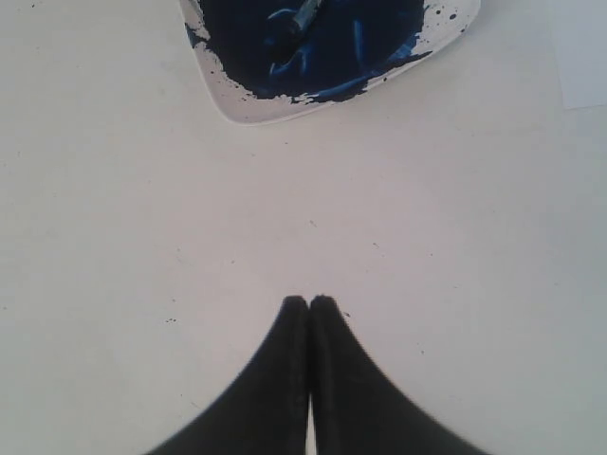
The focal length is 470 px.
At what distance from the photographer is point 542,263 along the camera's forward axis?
13.33 inches

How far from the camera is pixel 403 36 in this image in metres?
0.392

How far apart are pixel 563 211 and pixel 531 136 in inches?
2.44

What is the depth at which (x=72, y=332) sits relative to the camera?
1.363 feet

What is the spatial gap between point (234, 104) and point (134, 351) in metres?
0.227

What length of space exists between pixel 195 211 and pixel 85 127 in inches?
5.88

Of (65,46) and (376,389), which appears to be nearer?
(376,389)

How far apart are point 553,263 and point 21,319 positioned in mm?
450

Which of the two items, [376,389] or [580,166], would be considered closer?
[376,389]

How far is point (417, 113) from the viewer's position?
384mm

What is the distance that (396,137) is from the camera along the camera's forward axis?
1.258 ft

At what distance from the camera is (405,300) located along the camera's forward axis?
13.96 inches

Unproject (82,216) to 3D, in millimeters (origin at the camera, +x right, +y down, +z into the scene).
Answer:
(-205, 9, 438)

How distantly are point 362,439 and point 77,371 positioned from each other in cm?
41.5

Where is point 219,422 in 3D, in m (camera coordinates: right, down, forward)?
(-0.012, 0.030, 0.066)

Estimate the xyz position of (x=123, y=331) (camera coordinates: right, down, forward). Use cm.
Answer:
(-15.3, 10.7, 40.4)

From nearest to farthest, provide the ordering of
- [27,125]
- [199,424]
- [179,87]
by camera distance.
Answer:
[199,424], [179,87], [27,125]

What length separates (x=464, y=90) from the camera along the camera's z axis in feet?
1.242

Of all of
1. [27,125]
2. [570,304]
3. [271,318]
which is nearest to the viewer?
[570,304]

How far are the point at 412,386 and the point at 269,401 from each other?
300mm

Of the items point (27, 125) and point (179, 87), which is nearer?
point (179, 87)

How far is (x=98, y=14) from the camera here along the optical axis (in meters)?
0.481

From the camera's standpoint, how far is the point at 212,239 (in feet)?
1.320
